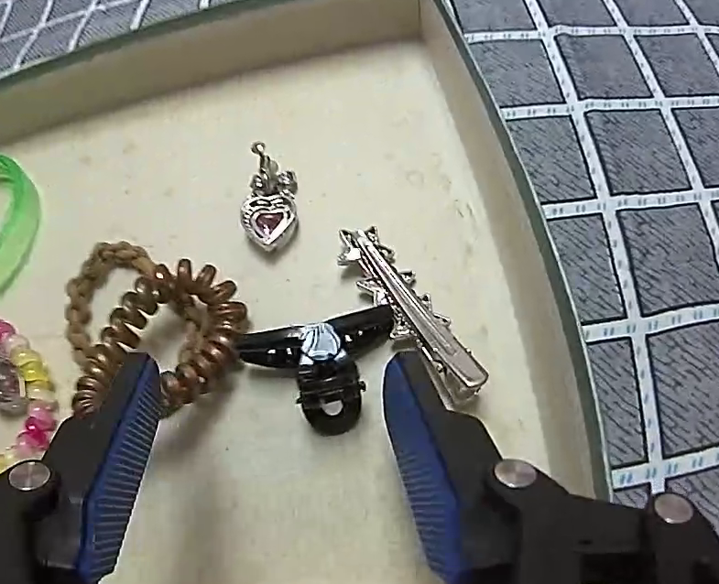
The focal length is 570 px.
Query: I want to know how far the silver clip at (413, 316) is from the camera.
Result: Looks like 0.16 m.
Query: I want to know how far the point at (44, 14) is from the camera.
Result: Looks like 0.28 m.
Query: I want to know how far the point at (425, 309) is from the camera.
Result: Looks like 0.16 m.
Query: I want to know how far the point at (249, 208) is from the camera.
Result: Looks like 0.18 m.
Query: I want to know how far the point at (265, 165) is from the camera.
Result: Looks like 0.18 m.
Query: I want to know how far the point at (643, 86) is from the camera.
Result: Looks like 0.19 m.
